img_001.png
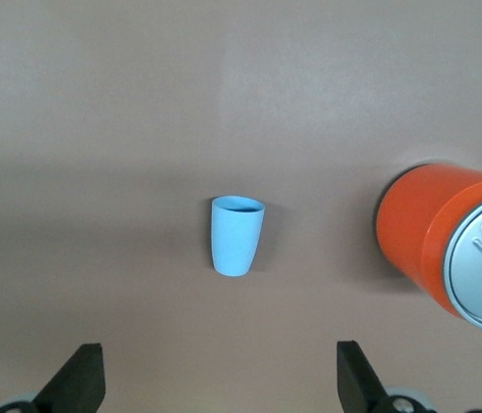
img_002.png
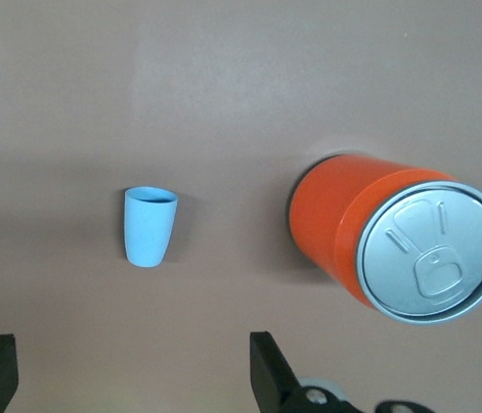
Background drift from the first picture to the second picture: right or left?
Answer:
left
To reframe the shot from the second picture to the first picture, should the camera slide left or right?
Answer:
left
